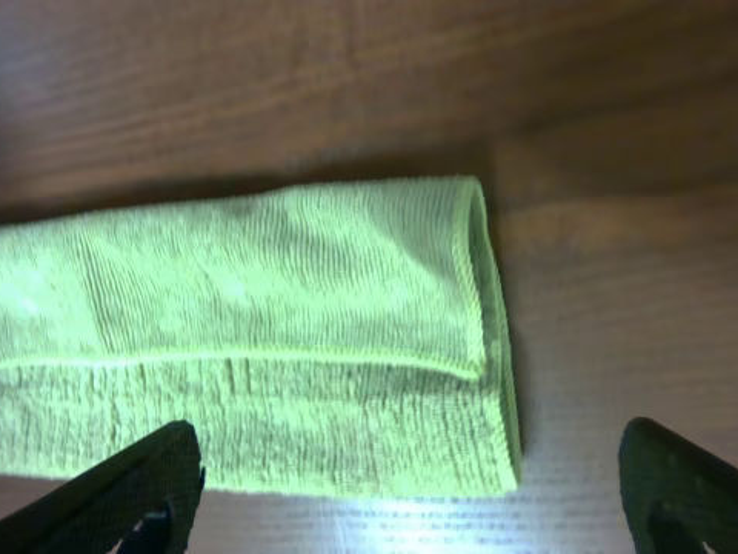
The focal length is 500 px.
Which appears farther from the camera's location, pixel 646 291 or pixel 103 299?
pixel 103 299

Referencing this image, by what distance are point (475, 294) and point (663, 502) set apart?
87mm

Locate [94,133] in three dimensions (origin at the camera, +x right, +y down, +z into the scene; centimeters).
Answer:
(-12.4, -6.5, 23.3)

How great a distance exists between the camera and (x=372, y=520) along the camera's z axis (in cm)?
19.8

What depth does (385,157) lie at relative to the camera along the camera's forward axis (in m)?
0.186

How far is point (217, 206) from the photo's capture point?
0.185 m

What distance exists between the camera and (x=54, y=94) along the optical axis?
240mm

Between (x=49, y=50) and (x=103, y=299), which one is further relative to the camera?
(x=49, y=50)

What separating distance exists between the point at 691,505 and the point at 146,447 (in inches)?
3.27

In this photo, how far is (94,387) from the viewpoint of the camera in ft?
0.768

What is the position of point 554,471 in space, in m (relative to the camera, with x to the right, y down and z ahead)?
(0.066, 0.069, 0.172)

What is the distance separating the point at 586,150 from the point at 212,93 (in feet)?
0.490

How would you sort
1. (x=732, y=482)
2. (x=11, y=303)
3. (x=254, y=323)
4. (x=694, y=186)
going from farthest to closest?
(x=11, y=303) > (x=254, y=323) > (x=694, y=186) > (x=732, y=482)

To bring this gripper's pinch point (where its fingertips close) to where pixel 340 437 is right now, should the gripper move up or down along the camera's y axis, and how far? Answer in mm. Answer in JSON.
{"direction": "down", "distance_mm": 28}

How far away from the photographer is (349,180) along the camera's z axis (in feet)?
0.629

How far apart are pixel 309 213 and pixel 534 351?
9.1 cm

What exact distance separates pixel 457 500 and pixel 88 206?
206mm

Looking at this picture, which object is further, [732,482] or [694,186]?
[694,186]

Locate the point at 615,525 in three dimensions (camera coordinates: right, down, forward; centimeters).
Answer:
(8.5, 8.6, 16.6)

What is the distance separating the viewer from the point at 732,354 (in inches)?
5.94

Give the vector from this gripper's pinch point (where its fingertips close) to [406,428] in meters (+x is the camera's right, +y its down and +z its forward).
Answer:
(0.007, 0.019, 0.082)

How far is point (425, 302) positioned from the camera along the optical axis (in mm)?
160

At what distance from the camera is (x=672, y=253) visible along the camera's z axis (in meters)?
0.155

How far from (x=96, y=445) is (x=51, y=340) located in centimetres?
5.1

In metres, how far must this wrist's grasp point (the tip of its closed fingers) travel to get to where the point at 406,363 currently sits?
0.076

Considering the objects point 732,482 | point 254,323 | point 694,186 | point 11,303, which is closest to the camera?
point 732,482

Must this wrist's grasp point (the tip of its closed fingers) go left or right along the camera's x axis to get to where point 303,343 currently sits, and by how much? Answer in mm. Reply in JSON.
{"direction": "left", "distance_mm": 30}
